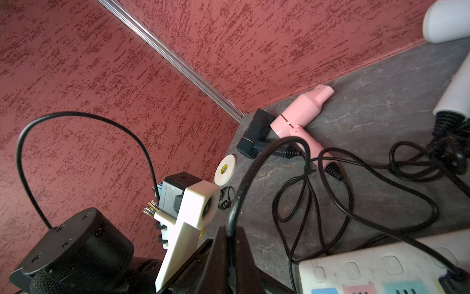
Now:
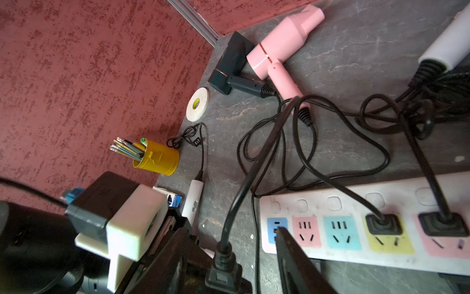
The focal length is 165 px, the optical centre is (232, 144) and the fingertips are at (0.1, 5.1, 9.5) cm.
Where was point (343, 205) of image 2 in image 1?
[404, 267]
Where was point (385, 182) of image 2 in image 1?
[448, 233]
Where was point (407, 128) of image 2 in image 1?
[443, 167]
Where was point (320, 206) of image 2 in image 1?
[374, 269]
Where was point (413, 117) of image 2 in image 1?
[445, 157]
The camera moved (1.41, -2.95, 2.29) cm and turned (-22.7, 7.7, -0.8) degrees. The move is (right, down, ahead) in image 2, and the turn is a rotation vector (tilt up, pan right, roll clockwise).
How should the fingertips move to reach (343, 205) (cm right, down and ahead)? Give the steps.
Match in image 1: (404, 267)
Lens distortion: small, but non-square pixels can throw off triangulation
Depth ~ 20.6 cm
Right of the camera ~ 13.9 cm
Down from the camera ~ 7.2 cm
Offset = (right, down, depth) - fingertips = (13.9, 7.2, 20.6) - (0.1, 5.1, 9.5) = (13.8, 2.1, 11.1) cm
If I closed now, would that point be between the fingertips? no
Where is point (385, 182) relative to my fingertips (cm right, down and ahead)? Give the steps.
Match in image 1: (448, 233)
Lens distortion: small, but non-square pixels can throw off triangulation
Depth ~ 18.7 cm
Right of the camera ~ 17.5 cm
Down from the camera ~ 4.1 cm
Offset = (right, down, depth) - fingertips = (17.5, 4.1, 18.7) - (0.1, 5.1, 9.5) = (17.4, -1.0, 9.2) cm
If I closed now, would that point be between the fingertips? no
